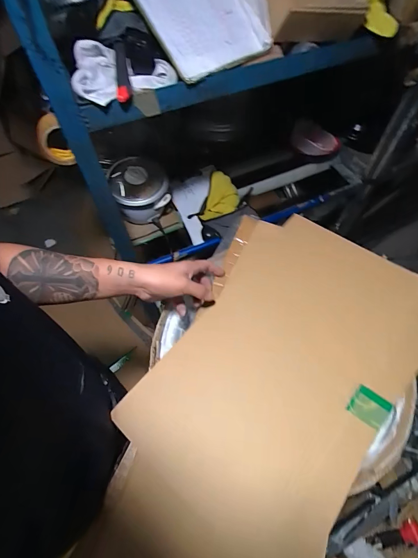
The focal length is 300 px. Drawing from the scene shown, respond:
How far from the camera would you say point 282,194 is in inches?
82.67

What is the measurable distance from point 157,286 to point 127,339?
51.33 inches

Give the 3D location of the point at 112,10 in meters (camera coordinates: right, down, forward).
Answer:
(-0.206, -0.575, 0.647)

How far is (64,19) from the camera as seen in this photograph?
66.9cm

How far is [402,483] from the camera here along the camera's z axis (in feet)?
2.53

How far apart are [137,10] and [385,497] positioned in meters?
1.24

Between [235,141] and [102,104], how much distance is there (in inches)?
40.75

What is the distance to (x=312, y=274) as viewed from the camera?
1.862 ft

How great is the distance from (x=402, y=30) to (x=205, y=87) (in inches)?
21.43

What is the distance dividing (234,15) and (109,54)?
27.7cm

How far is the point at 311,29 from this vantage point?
653 mm

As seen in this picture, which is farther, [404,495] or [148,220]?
[148,220]

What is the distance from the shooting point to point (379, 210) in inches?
69.52

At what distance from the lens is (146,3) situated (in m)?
0.60

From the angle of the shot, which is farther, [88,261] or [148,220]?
[148,220]

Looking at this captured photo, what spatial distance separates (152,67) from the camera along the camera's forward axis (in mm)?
592

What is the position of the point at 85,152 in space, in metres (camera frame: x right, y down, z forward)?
(-0.246, -0.252, 0.600)

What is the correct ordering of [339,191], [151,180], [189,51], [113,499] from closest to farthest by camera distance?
[113,499]
[189,51]
[151,180]
[339,191]

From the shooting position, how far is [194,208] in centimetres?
118.0

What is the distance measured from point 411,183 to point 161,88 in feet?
4.85

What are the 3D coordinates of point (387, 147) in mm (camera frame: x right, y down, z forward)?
(667, -494, 1128)

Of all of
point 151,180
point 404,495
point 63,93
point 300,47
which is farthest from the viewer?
point 151,180

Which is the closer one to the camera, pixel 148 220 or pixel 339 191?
pixel 148 220
